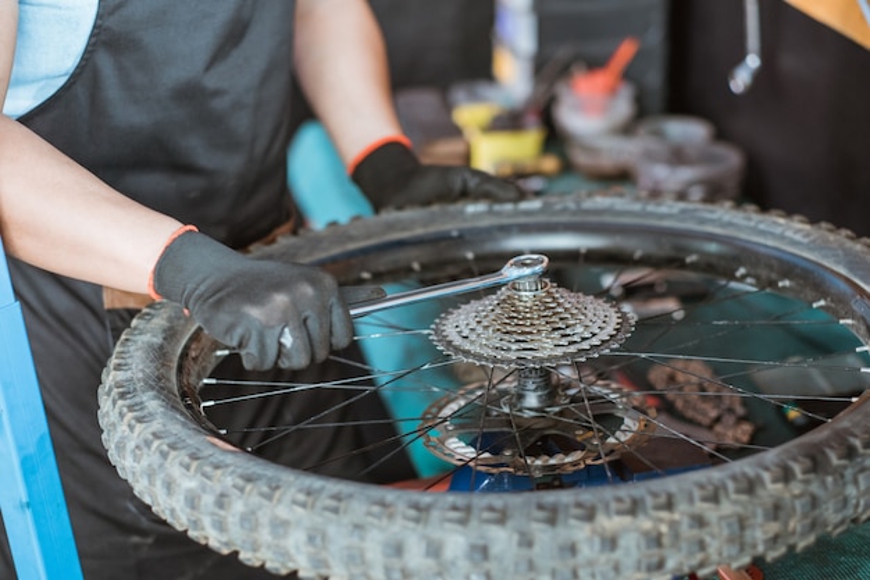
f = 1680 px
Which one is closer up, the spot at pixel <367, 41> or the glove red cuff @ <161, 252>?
The glove red cuff @ <161, 252>

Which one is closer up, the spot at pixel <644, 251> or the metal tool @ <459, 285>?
The metal tool @ <459, 285>

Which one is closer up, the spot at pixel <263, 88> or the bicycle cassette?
The bicycle cassette

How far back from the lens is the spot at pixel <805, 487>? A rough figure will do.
Around 1.1 m

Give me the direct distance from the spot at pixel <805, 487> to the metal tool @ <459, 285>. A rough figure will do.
Around 0.4 m

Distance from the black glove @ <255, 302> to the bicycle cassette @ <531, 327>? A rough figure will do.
Around 0.2 m

